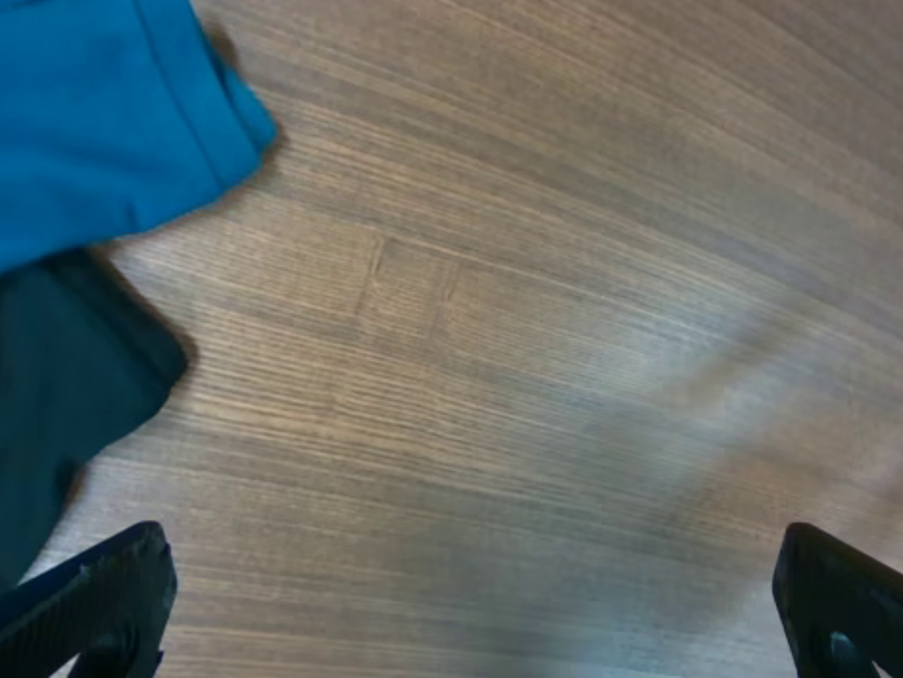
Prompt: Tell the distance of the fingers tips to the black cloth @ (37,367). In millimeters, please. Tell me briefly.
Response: 202 mm in a straight line.

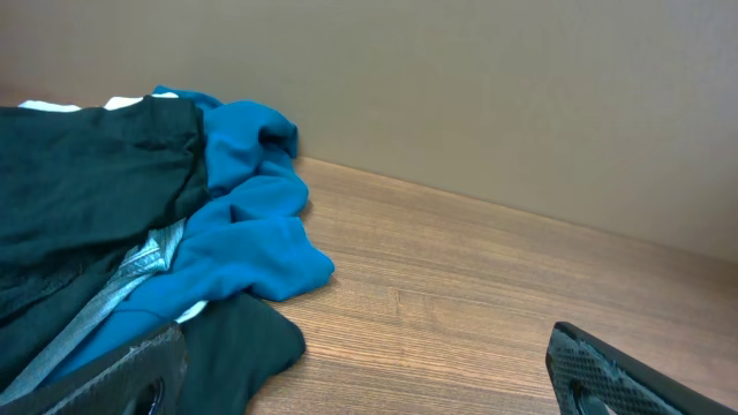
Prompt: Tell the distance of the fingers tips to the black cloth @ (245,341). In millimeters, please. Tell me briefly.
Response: 203 mm in a straight line.

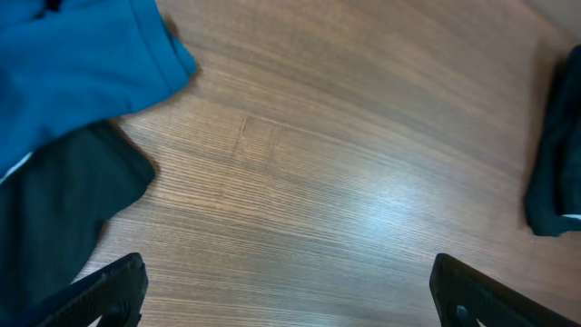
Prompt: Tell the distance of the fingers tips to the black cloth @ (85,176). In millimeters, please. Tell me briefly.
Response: 205 mm in a straight line.

